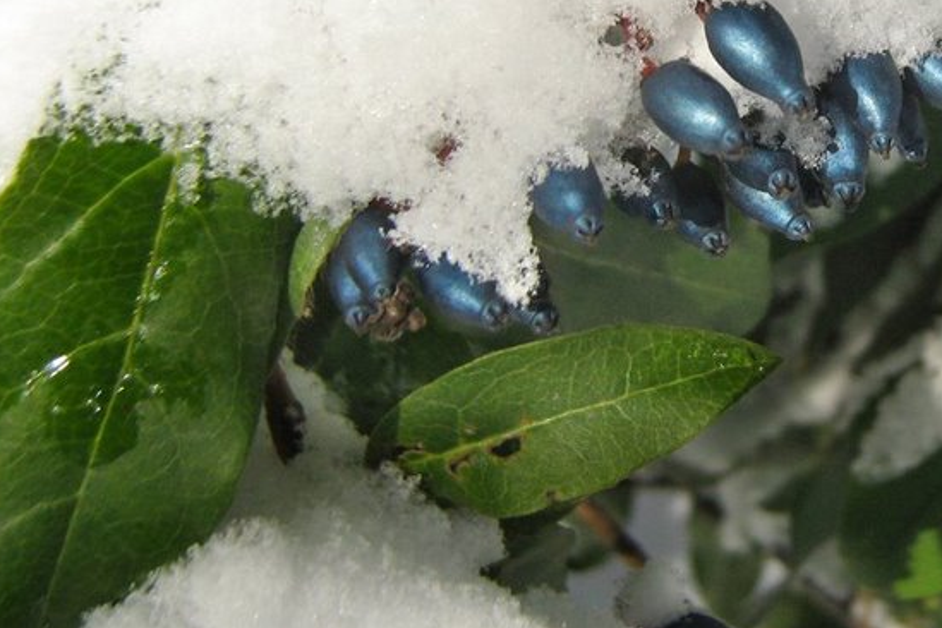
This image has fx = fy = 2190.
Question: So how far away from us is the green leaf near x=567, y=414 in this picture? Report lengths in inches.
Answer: ~6.6 inches

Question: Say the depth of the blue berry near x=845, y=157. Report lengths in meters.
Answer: ~0.162 meters

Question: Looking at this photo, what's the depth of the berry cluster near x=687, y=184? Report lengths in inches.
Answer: ~6.6 inches

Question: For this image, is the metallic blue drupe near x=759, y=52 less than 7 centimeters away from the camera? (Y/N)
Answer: N

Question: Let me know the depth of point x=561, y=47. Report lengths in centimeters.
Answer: ~15.8 centimeters

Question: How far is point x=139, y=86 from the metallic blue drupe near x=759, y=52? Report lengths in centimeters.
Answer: ~4.5 centimeters

